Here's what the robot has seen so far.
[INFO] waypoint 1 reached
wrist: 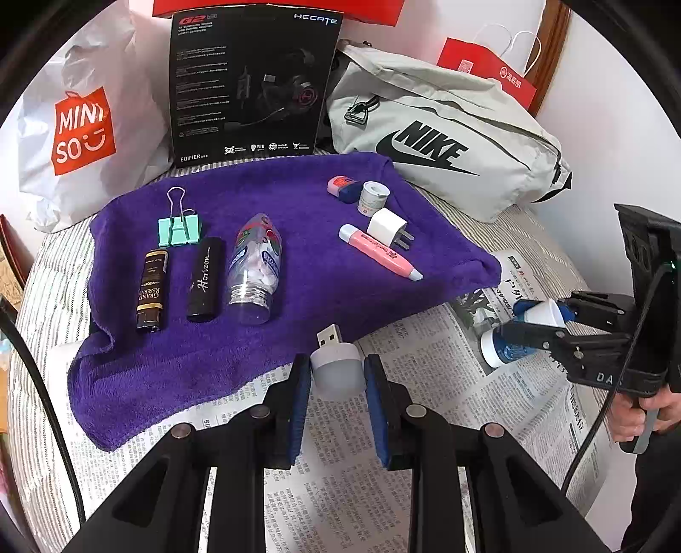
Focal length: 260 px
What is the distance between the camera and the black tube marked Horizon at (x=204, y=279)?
18.1 cm
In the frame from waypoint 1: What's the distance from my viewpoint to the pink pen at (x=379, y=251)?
23.4 cm
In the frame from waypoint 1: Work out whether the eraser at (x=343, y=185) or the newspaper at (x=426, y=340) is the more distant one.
the eraser
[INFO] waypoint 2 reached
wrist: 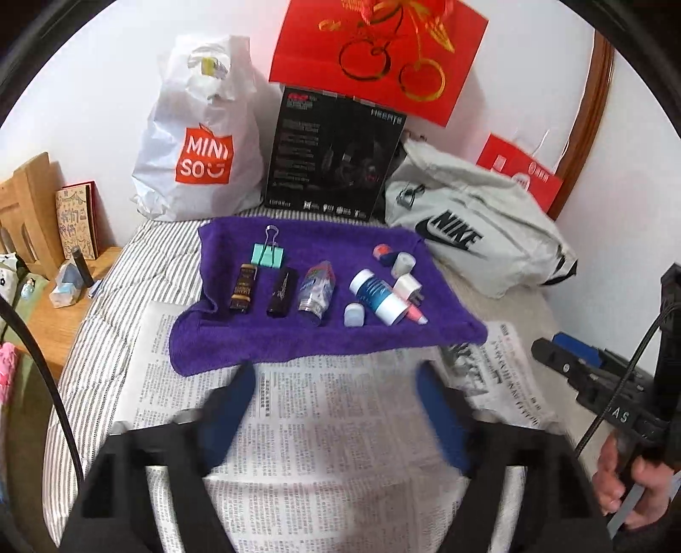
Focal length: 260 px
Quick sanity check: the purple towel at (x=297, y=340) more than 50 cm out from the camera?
no
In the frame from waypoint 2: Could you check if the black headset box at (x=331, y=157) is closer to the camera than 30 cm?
no
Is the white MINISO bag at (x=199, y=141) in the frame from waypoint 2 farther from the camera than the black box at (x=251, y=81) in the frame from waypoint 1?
yes
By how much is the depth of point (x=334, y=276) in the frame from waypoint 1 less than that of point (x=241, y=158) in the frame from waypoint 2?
10.8 cm
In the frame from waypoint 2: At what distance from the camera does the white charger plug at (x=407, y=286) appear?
35.4 cm
